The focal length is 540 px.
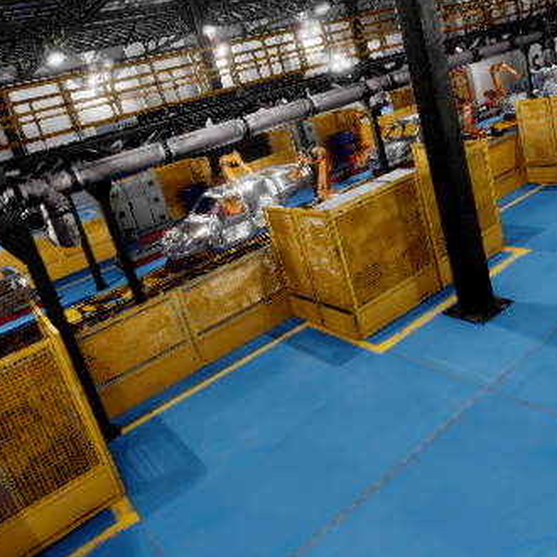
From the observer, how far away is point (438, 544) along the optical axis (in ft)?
16.9

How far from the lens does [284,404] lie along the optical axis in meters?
7.99

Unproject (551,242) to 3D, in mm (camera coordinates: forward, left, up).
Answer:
(10178, -5386, 744)

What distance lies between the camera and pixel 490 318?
8313 millimetres

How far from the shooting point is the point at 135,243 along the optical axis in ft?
67.5

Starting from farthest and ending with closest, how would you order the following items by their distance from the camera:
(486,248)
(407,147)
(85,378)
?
1. (407,147)
2. (486,248)
3. (85,378)

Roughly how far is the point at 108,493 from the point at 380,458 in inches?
132

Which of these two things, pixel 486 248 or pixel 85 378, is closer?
pixel 85 378

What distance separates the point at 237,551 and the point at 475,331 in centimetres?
449

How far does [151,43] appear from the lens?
3338cm

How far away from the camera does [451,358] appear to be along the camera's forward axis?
770 centimetres

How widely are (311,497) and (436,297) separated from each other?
4580 millimetres

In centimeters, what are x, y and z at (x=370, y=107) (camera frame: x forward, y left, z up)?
(1487, -268, 498)

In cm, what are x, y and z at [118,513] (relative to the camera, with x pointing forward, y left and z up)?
(700, 183, -270)

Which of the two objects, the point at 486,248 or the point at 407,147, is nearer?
the point at 486,248

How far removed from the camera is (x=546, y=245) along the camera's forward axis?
10.1 metres

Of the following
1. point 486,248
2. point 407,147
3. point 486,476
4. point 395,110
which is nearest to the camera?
point 486,476

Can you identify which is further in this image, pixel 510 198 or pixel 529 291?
pixel 510 198

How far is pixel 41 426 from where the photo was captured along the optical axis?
21.8 feet

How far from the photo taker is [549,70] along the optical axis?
21520 millimetres

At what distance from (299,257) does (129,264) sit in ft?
15.1

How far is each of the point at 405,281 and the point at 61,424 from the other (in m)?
5.57

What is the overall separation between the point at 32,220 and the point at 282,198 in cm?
665
